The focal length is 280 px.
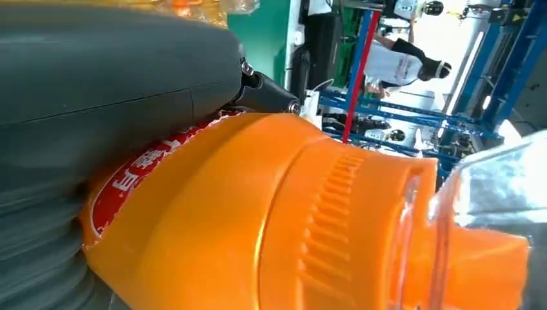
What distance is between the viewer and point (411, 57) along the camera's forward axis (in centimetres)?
232.1

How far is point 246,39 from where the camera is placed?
572 millimetres

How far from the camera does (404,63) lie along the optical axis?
2349mm
